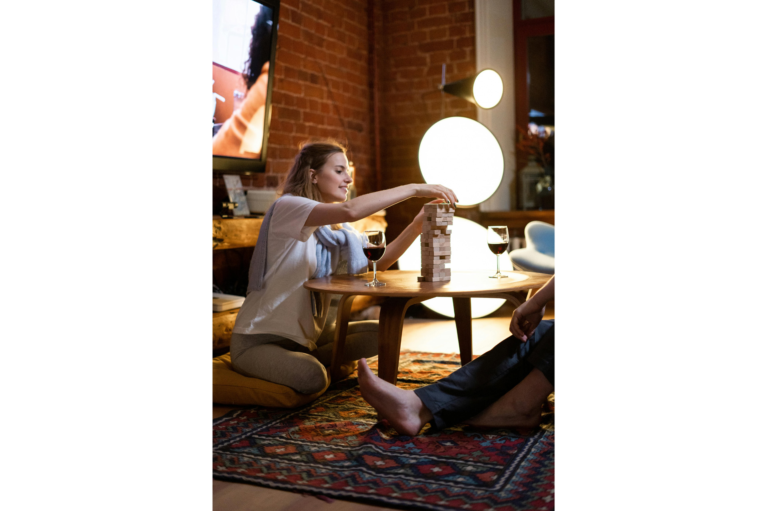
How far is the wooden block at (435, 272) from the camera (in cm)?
206.6
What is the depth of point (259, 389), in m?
2.10
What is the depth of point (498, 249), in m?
2.09
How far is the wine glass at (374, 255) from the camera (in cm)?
198.3
